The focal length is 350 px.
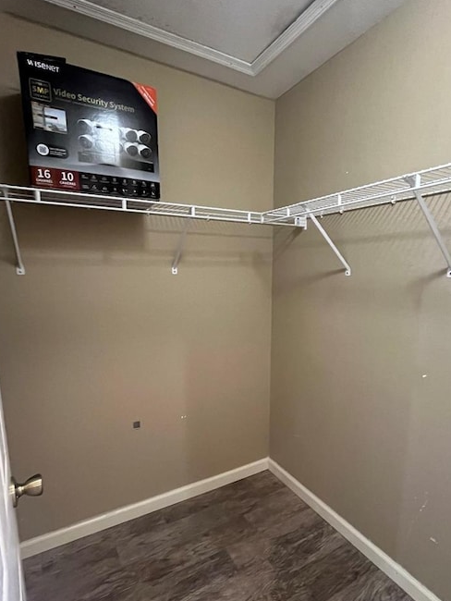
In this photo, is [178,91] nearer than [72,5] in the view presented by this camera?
No

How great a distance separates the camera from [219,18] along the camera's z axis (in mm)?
1555

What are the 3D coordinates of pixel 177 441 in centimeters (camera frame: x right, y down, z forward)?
(-29, 88, 208)

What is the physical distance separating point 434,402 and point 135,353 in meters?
1.48

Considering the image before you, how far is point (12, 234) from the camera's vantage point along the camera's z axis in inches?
61.9

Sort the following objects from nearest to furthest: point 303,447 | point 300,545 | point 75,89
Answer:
point 75,89 < point 300,545 < point 303,447

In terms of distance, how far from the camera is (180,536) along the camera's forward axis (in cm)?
183

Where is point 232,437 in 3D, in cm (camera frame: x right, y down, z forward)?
(5, 94, 227)

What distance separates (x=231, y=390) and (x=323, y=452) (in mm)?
683

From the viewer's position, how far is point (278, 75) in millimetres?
1949

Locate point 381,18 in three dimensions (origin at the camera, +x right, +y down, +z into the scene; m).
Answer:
(0.66, -1.17, 1.53)

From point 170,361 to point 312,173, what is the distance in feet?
4.37

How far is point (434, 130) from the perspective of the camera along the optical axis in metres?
1.35

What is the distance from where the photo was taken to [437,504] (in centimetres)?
134

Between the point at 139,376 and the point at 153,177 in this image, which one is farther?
the point at 139,376

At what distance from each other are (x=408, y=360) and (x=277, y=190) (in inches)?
51.6

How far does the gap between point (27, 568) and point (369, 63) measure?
2883 mm

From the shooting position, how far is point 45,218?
169cm

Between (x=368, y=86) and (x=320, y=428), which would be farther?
(x=320, y=428)

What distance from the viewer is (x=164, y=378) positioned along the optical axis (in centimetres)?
201

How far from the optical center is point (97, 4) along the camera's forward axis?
4.95 ft

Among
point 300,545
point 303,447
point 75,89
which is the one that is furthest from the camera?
point 303,447

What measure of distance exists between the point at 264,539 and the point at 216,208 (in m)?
1.83
